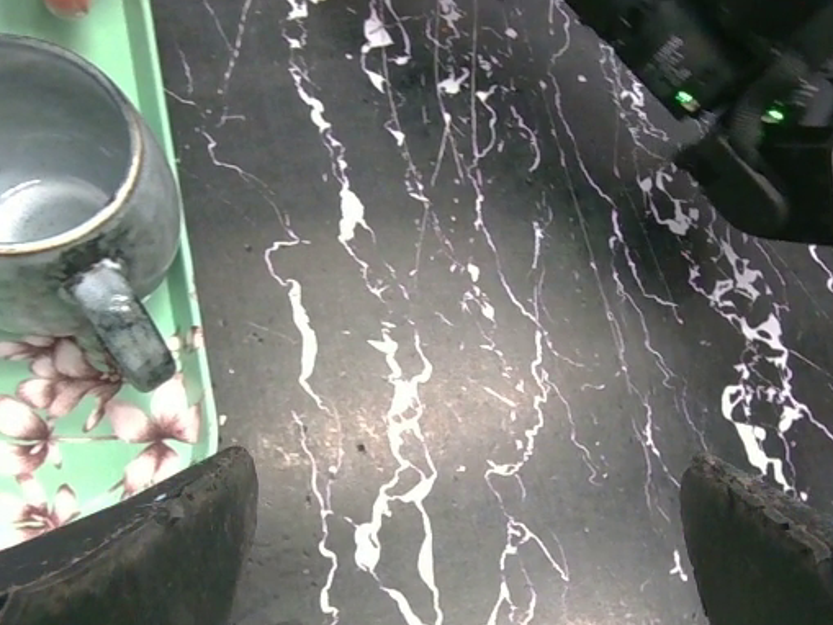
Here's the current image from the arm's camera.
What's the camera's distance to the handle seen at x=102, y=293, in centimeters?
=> Estimated at 23.2 centimeters.
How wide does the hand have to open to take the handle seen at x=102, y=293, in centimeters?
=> That'd be about 1.7 centimeters.
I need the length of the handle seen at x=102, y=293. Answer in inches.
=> 1.7 inches or so.
